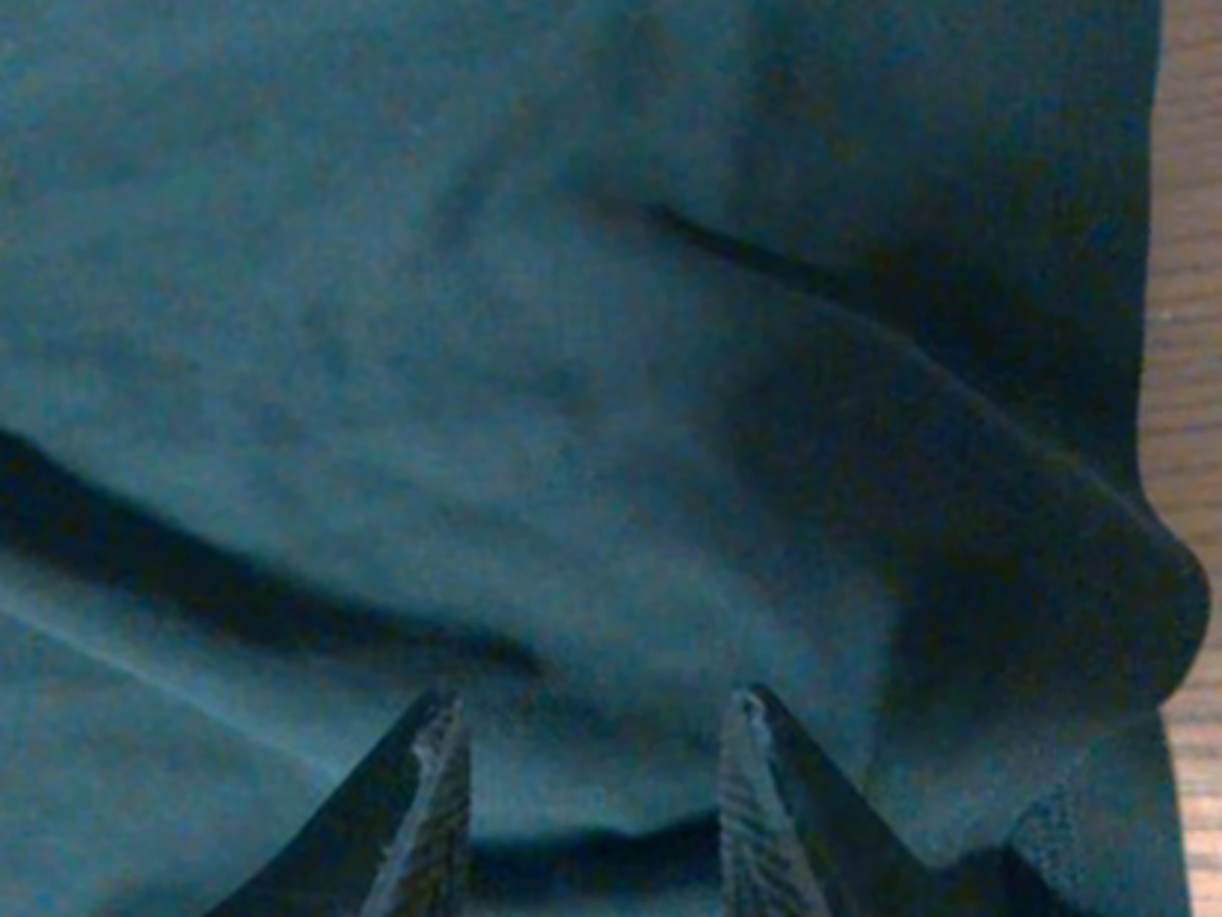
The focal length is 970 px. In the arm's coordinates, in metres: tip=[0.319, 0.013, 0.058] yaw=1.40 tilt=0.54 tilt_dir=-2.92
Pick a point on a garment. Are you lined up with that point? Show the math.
Garment: pixel (384, 292)
Spot straight below the gripper: (689, 648)
Offset right in the image ≈ -0.055 m
Offset up in the image ≈ 0.062 m
Image right, in the arm's axes = (cos(yaw), sin(yaw)) = (cos(1.40), sin(1.40)) = (0.170, 0.985)
Image up, in the arm's axes = (-sin(yaw), cos(yaw)) = (-0.985, 0.170)
Move = offset right × image right + offset up × image up = -0.055 × (0.170, 0.985) + 0.062 × (-0.985, 0.170) = (-0.070, -0.044) m
Goal = tip + move = (0.319, 0.013) + (-0.070, -0.044) = (0.249, -0.031) m
Length of the move = √((-0.070)² + (-0.044)²) = 0.083 m
Lined up (within 0.02 m)? 0.083 ≥ 0.02, so no
